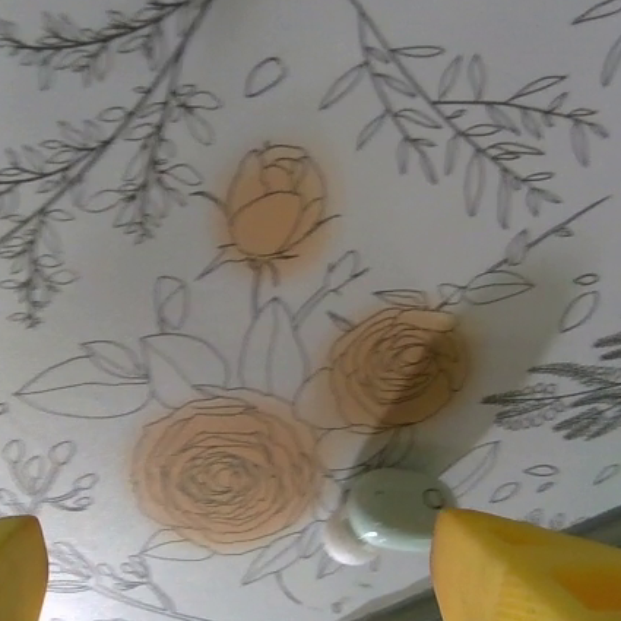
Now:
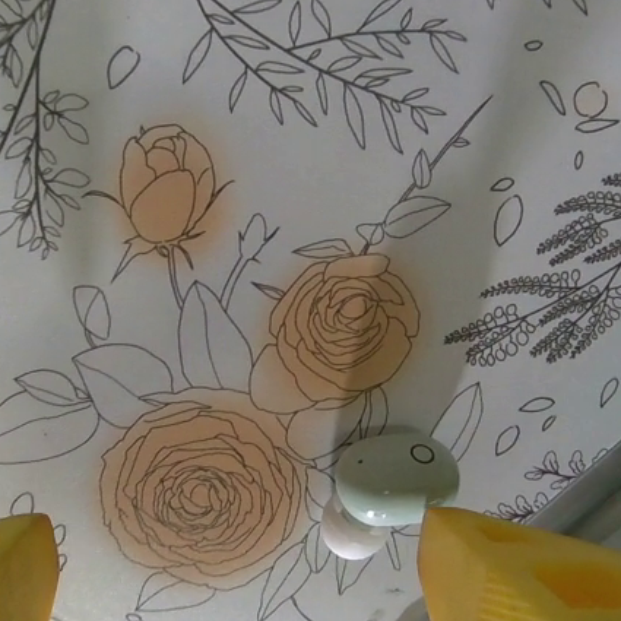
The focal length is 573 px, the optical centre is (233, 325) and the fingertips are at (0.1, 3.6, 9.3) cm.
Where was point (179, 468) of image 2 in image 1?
[211, 452]
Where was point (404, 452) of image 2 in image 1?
[415, 491]
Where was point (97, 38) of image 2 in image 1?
[248, 42]
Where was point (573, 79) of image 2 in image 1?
out of view
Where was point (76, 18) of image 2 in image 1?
[233, 15]
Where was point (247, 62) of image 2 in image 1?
[389, 104]
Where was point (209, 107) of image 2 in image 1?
[338, 139]
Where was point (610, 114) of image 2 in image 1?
out of view
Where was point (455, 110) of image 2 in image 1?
[569, 200]
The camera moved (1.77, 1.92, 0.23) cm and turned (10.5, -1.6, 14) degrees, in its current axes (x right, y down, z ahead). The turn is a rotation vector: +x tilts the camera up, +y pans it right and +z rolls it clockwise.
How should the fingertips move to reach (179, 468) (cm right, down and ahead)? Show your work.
In image 1: (211, 452)
Lens distortion: small
With the camera's turn undone = (211, 452) rotated by (-10.5, 1.6, -14) degrees = (273, 567)
Disparity in y = 567 - 468 = 99 px
Pixels from centre = 567 - 325 = 242 px
Depth = (focal length * move down - pixels from centre * move ahead) / disparity = (573 * 1.92 - 242 * 0.23) / 99 = (1100.16 - 55.66) / 99 = 1044.5 / 99 = 10.6 cm
Right of the camera = (x - centre x) * depth / focal length = (179 - 233) * 10.6 / 573 = -1.0 cm
Down from the camera = (y - centre y) * depth / focal length = (468 - 325) * 10.6 / 573 = 2.6 cm
Offset = (right, down, depth) - fingertips = (-1.0, 2.6, 10.6) - (0.1, 3.6, 9.3) = (-1.1, -1.0, 1.3) cm
Would closing now pinch that exact spot? maybe
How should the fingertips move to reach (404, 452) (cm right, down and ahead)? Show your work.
In image 1: (415, 491)
Lens distortion: small
With the camera's turn undone = (415, 491) rotated by (-10.5, 1.6, -14) degrees = (496, 557)
Disparity in y = 557 - 452 = 105 px
Pixels from centre = 557 - 325 = 232 px
Depth = (focal length * move down - pixels from centre * move ahead) / disparity = (573 * 1.92 - 232 * 0.23) / 105 = (1100.16 - 53.36) / 105 = 1046.8 / 105 = 10.0 cm
Right of the camera = (x - centre x) * depth / focal length = (404 - 233) * 10.0 / 573 = 3.0 cm
Down from the camera = (y - centre y) * depth / focal length = (452 - 325) * 10.0 / 573 = 2.2 cm
Offset = (right, down, depth) - fingertips = (3.0, 2.2, 10.0) - (0.1, 3.6, 9.3) = (2.9, -1.4, 0.7) cm
Would closing now pinch that exact spot? maybe
